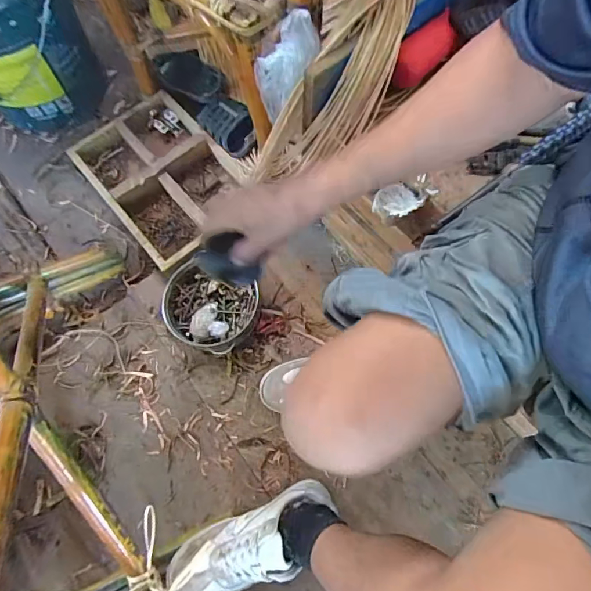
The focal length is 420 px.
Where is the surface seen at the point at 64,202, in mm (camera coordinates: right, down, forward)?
(-491, -197, 897)

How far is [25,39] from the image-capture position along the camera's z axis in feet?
2.485

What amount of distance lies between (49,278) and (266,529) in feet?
1.844

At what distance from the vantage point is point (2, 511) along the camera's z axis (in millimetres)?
344

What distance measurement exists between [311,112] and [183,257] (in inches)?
14.71

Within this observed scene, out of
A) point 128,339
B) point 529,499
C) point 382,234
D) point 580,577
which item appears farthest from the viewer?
point 128,339

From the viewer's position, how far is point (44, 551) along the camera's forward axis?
684 millimetres

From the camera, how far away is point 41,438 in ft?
1.575

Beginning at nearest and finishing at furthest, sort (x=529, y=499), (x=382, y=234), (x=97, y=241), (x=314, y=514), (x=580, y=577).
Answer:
1. (x=580, y=577)
2. (x=529, y=499)
3. (x=314, y=514)
4. (x=382, y=234)
5. (x=97, y=241)

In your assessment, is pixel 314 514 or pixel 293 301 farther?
pixel 293 301

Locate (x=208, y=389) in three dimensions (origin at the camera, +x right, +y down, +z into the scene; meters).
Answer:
(-0.156, 0.169, 0.760)

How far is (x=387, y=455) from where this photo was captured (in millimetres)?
321

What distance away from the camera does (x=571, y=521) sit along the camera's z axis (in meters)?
0.314

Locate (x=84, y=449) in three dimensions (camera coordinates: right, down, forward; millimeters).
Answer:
(-355, 259, 711)

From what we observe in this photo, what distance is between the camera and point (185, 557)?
593 millimetres

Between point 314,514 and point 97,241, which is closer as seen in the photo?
point 314,514

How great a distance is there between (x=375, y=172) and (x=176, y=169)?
582 millimetres

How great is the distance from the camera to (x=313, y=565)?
527 mm

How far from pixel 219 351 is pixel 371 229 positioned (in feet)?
1.078

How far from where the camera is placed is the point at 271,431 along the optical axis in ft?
2.415

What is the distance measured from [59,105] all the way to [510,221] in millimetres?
948

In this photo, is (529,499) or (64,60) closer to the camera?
(529,499)

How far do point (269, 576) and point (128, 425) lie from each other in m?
0.336
